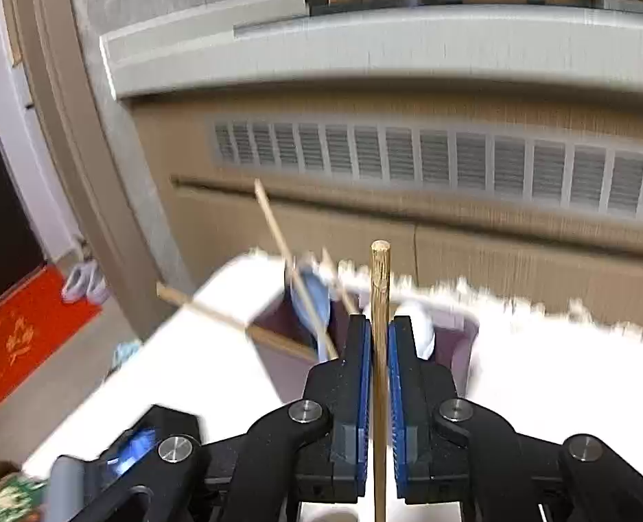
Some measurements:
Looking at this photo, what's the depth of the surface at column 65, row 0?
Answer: 46.8 centimeters.
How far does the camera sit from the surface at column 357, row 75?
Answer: 36.4 centimeters.
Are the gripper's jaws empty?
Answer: No, they are holding a thin stick.
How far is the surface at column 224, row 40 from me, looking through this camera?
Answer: 42.5 centimeters.
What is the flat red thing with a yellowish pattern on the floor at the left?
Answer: It is a floor mat.
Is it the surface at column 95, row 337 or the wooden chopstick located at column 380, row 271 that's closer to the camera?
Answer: The wooden chopstick located at column 380, row 271.
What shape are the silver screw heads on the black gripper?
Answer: Round
